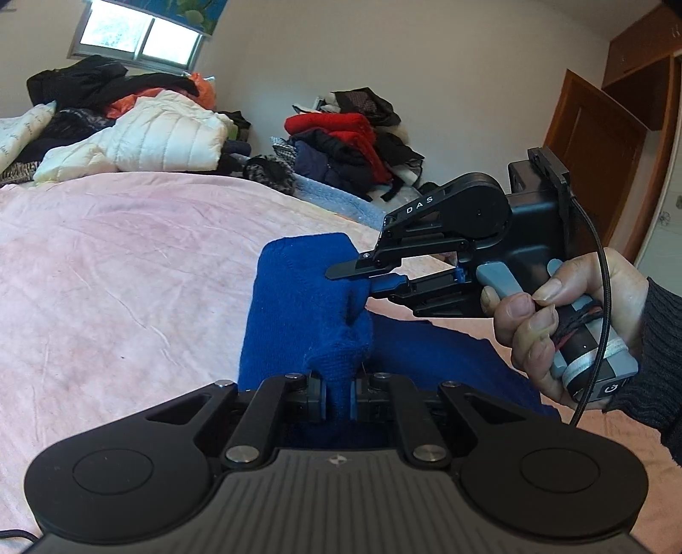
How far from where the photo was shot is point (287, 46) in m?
2.121

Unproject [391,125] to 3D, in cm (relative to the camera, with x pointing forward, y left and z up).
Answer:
(186.9, -36.4, 102.9)

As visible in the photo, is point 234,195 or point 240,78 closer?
point 234,195

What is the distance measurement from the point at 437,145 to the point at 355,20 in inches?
49.48

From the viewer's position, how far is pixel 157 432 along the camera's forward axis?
61 mm

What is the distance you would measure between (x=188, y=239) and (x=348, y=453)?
385 mm

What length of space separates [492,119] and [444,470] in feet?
8.160

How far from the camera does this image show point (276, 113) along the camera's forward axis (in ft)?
7.726

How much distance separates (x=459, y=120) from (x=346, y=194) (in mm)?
1610

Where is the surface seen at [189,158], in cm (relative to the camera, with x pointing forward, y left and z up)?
(60.6, 31.8, 27.3)

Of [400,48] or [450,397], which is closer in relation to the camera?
[450,397]

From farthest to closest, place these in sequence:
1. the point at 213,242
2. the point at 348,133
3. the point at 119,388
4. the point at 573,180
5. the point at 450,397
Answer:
the point at 573,180 > the point at 348,133 > the point at 213,242 > the point at 119,388 > the point at 450,397

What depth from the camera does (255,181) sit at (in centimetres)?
73.8

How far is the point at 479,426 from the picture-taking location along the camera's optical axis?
66 millimetres

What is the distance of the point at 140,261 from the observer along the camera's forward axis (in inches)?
11.85

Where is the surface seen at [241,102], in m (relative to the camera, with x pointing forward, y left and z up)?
(2.403, 0.837, 1.599)

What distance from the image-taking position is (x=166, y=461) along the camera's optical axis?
0.052 m

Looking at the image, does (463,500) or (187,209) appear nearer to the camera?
(463,500)

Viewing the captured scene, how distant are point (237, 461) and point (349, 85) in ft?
8.473

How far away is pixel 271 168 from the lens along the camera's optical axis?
2.500ft

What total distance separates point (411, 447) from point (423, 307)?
19.3 cm

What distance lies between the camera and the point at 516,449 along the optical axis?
2.17 inches

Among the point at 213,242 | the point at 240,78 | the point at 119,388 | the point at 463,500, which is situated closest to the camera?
the point at 463,500
